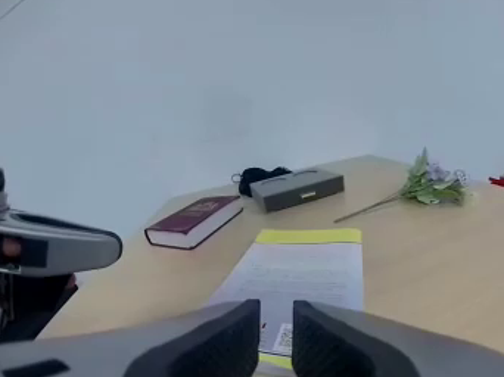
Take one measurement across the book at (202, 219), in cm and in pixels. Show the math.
Physical size ~ 25.2 cm
Endpoints: (155, 245), (241, 199)
Size in pixels = sqrt((241 - 155)**2 + (245 - 199)**2) = 98 px
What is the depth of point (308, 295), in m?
0.250
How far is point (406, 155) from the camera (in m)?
1.153
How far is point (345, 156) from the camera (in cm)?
109.5
